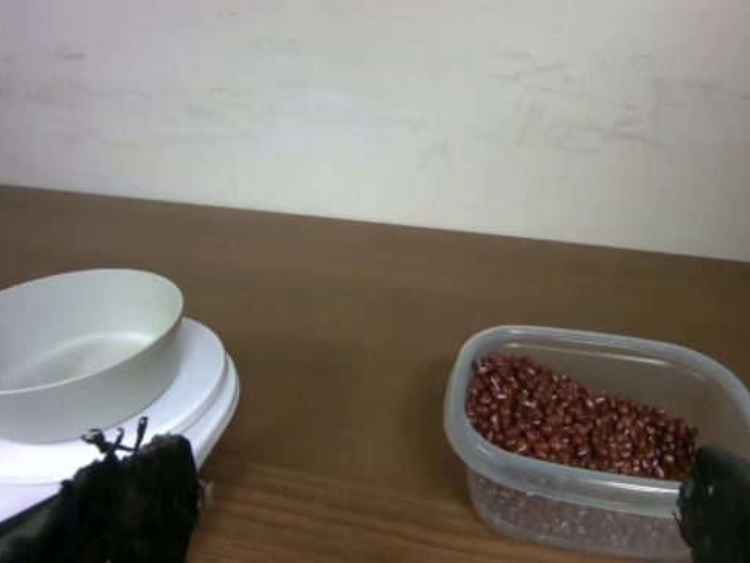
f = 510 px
My fingers reach the white scale at (x=8, y=474) once I move 218mm left, 119mm down and 113mm forward.
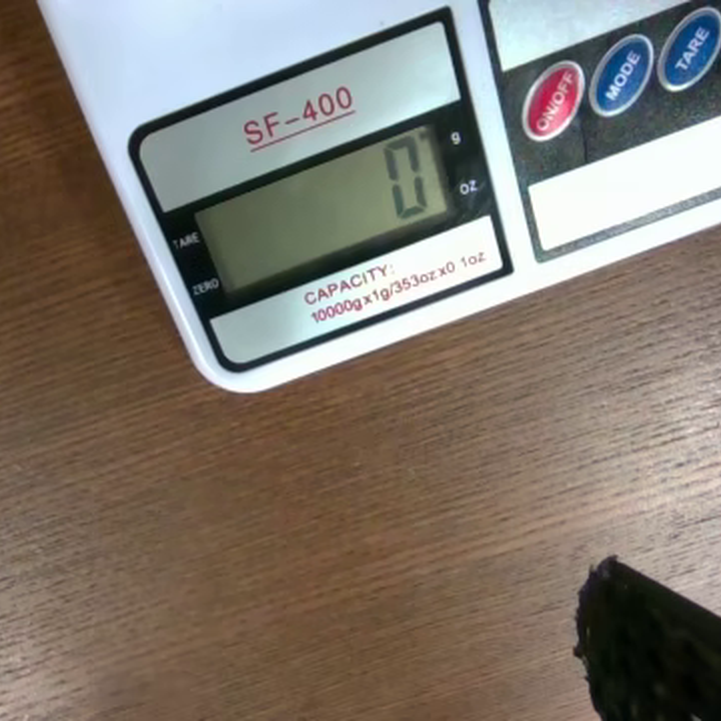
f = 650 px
My fingers reach the red button at (x=555, y=93) once I move 56mm right, 64mm up and 73mm forward.
